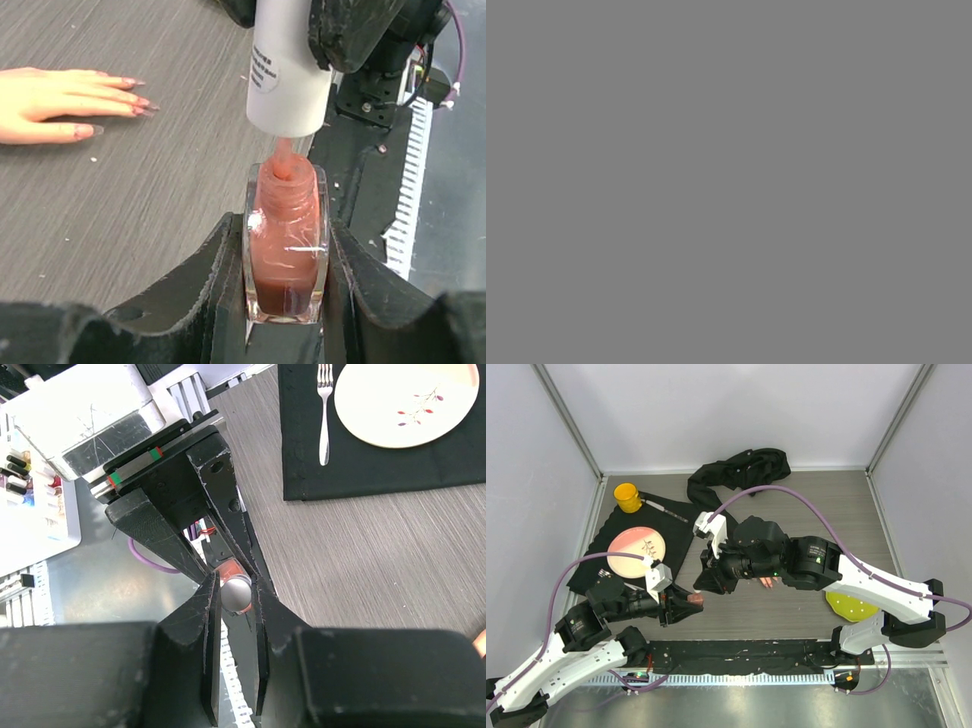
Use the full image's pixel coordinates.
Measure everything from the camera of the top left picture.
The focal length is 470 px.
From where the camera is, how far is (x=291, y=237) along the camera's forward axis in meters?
0.11

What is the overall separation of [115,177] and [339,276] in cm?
37.7

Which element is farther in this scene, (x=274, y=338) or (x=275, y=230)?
(x=274, y=338)

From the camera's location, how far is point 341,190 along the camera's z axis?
47.4 centimetres

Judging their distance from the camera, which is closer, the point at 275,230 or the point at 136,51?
the point at 275,230

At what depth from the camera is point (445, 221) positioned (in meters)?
0.47

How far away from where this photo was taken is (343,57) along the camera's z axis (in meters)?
0.07

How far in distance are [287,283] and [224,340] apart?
0.02 meters

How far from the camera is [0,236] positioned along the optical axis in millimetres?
406

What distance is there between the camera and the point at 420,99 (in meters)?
0.55

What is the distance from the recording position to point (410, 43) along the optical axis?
50.3 centimetres

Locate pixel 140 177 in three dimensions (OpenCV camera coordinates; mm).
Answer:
(-95, -4, 448)

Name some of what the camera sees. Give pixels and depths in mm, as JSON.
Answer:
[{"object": "bottle", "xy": [286, 264], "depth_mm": 106}, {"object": "white cap", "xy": [287, 44], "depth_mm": 78}, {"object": "thin stem", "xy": [281, 161], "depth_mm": 107}]

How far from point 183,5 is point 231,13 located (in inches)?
20.58

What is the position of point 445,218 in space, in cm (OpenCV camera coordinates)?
(21.5, 3.9, 47.7)

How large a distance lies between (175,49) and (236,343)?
0.47 meters

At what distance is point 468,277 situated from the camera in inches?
17.64

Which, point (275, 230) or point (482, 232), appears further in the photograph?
point (482, 232)
